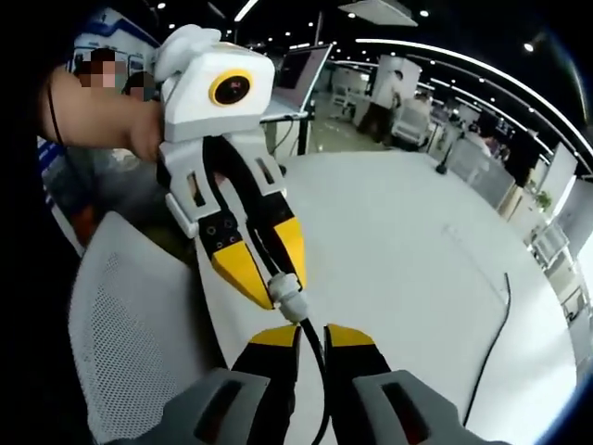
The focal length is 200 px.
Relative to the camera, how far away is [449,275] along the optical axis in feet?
1.088

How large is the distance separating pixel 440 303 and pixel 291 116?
1.907ft

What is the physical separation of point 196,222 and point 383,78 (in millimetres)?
3707

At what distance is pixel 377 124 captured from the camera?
2.915 m

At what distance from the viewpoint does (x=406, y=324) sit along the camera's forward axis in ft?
0.844

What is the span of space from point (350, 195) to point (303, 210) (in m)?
0.147

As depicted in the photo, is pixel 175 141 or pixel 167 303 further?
pixel 167 303

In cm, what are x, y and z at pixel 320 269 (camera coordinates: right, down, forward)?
(2.7, 6.5, 31.9)

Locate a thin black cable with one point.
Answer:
(314,344)

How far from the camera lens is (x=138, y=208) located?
491mm

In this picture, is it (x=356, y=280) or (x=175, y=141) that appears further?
(x=356, y=280)

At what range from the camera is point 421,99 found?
209.3 centimetres

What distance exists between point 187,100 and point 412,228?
1.590ft

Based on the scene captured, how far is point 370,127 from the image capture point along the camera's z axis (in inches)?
120.02

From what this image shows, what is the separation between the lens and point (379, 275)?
32.1cm

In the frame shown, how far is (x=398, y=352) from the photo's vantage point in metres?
0.223

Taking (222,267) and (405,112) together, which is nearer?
(222,267)

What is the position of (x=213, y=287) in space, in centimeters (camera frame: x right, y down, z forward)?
(-13.8, 8.8, 26.9)
